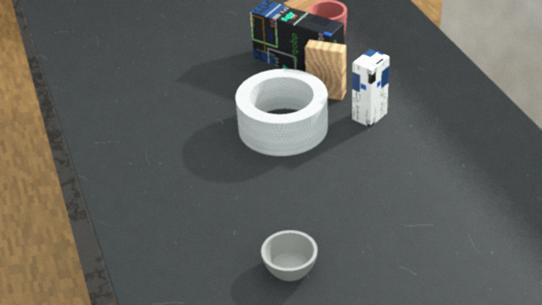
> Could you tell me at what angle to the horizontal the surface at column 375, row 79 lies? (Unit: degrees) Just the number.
90
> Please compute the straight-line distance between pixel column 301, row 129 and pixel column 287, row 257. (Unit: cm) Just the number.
17.4
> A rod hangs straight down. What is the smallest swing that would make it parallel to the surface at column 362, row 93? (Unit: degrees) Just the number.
0
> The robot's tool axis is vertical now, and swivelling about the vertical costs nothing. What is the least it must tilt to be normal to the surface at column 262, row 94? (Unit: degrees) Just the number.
90
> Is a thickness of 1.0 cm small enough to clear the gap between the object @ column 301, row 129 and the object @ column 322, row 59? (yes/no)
yes
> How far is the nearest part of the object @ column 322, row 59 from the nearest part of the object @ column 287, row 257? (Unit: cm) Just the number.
25.9
